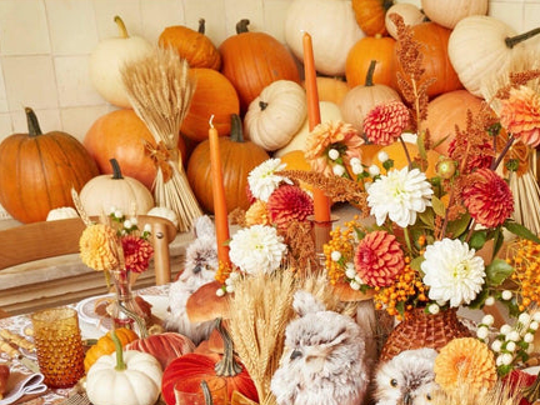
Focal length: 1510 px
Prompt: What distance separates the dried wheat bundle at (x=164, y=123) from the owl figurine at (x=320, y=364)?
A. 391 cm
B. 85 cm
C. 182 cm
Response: C.

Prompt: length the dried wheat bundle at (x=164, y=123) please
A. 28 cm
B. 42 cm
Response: B.

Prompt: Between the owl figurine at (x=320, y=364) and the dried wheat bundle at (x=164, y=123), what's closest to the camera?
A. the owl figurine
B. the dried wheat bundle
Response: A.

